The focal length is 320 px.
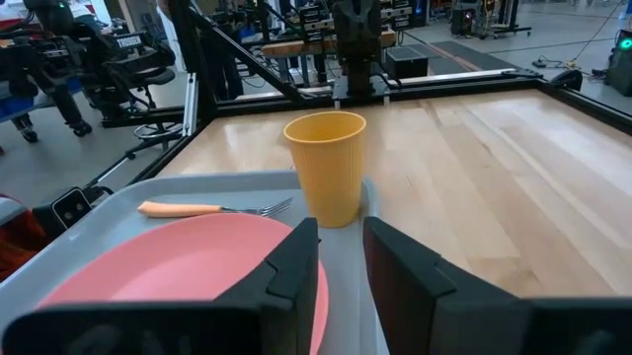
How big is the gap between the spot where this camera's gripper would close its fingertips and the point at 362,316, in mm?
177

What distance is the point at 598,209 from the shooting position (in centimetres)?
33.1

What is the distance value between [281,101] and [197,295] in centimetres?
55.4

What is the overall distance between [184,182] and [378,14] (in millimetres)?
395

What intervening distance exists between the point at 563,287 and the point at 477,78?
59.8 centimetres

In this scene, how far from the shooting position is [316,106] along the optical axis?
2.466 ft

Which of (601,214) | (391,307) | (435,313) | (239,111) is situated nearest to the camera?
(435,313)

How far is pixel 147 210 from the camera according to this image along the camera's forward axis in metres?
0.419

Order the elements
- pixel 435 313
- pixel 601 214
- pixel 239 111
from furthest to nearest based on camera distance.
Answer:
pixel 239 111, pixel 601 214, pixel 435 313

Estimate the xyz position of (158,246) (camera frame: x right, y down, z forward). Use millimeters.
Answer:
(-174, 77, 349)

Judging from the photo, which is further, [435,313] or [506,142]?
[506,142]

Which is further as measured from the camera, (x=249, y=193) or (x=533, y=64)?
(x=533, y=64)

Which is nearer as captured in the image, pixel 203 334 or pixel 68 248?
pixel 203 334

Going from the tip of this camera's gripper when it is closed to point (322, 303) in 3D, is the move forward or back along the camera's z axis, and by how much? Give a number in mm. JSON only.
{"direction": "forward", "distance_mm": 120}

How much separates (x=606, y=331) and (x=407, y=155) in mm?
471

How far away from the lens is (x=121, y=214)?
1.400ft

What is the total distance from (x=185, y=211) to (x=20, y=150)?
15.164ft

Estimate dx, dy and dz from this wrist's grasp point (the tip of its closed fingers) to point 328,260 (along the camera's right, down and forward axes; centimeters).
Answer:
(0.2, 6.5, 20.6)

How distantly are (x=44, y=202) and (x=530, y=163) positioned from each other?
0.615m

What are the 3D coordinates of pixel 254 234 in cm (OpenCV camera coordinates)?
(-6.8, 6.4, 35.3)

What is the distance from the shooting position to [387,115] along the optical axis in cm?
64.9

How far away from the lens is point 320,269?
25.9 cm

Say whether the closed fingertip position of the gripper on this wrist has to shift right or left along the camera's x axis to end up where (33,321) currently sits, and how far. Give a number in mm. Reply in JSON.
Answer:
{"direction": "left", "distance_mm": 39}

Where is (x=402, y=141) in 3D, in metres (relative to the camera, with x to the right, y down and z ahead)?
(0.146, -0.059, 0.537)

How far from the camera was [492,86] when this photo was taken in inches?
27.43

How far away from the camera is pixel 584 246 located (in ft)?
0.967

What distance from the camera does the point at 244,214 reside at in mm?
369
